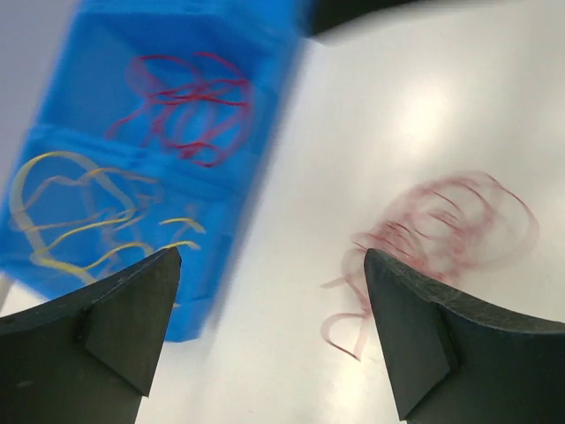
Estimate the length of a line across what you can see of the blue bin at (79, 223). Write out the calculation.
Real span ≈ 25.0 cm
Edges: (44, 103), (254, 179)
Apparent span = sqrt((254 - 44)^2 + (179 - 103)^2) = 223 px
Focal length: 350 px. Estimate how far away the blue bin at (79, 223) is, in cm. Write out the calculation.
Depth = focal length * real span / apparent span = 350 * 25.0 / 223 = 39.2 cm
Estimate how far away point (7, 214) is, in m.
0.366
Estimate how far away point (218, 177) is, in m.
0.327
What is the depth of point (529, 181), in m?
0.283
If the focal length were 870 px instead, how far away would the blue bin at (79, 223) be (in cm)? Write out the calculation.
Depth = focal length * real span / apparent span = 870 * 25.0 / 223 = 97.5 cm
